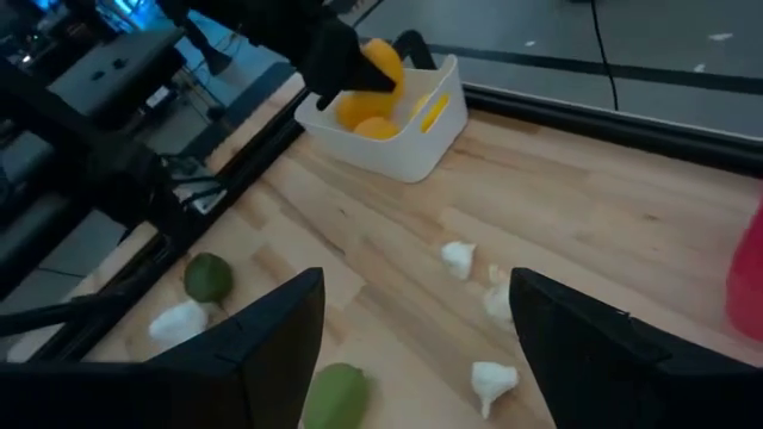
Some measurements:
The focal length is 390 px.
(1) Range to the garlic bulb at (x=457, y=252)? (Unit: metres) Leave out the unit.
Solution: 0.353
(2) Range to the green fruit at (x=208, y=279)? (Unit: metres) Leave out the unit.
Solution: 0.463
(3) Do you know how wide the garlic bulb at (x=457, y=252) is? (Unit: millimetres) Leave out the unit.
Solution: 28
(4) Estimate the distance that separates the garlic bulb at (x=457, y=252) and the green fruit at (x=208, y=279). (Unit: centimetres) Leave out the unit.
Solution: 30.2
